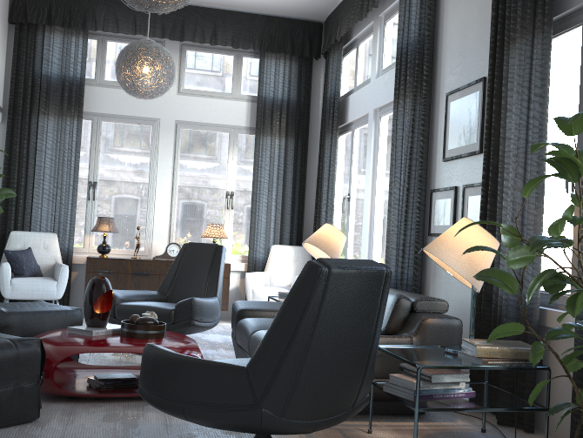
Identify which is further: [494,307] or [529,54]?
[494,307]

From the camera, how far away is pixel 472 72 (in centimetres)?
481

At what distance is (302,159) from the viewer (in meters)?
8.45

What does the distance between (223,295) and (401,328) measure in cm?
411

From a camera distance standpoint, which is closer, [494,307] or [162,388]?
[162,388]

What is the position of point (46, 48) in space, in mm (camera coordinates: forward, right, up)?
(7906, -2453, 1713)

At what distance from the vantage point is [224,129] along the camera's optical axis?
8383 mm

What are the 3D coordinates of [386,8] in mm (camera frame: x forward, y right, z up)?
(6657, 828, 1829)

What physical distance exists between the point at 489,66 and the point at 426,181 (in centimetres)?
126

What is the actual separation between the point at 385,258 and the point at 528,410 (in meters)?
2.87

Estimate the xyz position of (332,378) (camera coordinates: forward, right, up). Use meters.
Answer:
(2.74, 0.15, -0.57)

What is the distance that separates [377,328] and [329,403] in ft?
1.05

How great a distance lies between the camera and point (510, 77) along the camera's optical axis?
4097 millimetres

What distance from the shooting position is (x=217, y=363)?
2746 millimetres

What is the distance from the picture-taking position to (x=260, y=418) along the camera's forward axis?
265 centimetres

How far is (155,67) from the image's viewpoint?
698cm

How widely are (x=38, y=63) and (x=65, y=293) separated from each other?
2.32m

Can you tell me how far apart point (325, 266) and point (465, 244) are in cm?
99

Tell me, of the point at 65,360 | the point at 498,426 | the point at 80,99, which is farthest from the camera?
the point at 80,99

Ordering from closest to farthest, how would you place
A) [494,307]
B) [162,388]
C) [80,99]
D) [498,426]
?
[162,388] → [498,426] → [494,307] → [80,99]

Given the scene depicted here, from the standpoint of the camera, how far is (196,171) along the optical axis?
8.34 metres

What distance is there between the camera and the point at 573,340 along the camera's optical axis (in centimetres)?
352

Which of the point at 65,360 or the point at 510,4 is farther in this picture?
the point at 65,360
